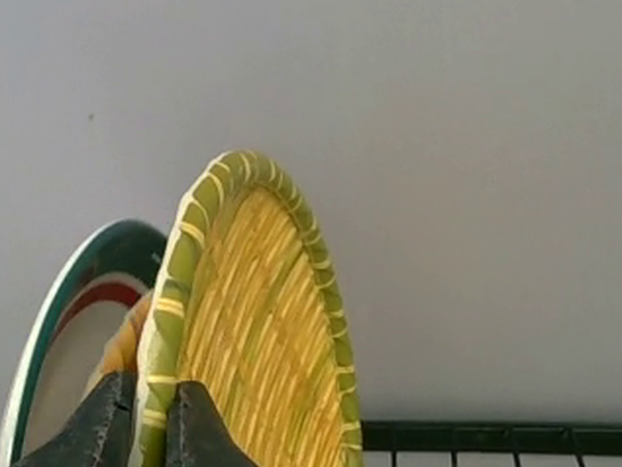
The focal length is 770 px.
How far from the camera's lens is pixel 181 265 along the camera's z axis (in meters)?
0.137

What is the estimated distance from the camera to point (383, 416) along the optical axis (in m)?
0.331

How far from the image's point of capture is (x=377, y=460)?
337mm

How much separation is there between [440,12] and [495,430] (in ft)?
0.560

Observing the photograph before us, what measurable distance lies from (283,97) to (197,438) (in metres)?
0.161

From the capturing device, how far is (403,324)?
0.985 ft

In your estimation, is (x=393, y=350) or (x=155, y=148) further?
(x=393, y=350)

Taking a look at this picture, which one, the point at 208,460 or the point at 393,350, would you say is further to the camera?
the point at 393,350

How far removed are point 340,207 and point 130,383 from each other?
0.488ft

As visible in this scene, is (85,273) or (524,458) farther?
(524,458)

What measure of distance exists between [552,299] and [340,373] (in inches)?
3.23

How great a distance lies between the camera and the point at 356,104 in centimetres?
25.0

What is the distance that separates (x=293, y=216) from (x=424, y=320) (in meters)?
0.089

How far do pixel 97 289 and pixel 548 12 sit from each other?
0.146 meters

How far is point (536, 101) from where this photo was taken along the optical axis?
245 millimetres

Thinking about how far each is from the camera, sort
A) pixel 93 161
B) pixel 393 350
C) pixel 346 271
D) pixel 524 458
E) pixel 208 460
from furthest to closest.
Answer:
pixel 524 458, pixel 393 350, pixel 346 271, pixel 93 161, pixel 208 460

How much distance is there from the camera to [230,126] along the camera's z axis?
0.839 ft

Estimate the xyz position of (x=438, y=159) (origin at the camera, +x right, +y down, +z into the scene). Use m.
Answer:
(0.040, -0.023, 0.259)

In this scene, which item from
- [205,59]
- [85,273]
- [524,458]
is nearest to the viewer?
[85,273]

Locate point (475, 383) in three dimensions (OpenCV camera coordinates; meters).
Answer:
(0.064, 0.060, 0.315)

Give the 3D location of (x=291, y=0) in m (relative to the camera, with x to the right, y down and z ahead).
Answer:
(-0.006, -0.067, 0.232)

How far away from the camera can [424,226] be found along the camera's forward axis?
274mm

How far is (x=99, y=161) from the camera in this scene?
265 mm
